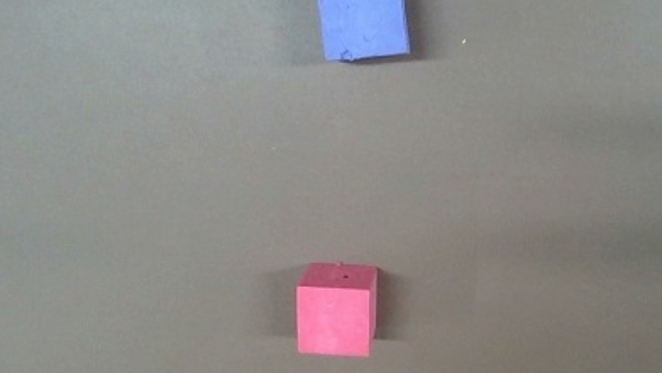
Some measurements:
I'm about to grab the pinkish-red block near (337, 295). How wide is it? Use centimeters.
about 6.4 centimeters
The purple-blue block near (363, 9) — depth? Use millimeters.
about 477 millimeters
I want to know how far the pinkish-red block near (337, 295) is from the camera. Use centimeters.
about 53.0 centimeters
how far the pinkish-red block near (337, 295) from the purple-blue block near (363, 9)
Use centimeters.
about 22.2 centimeters
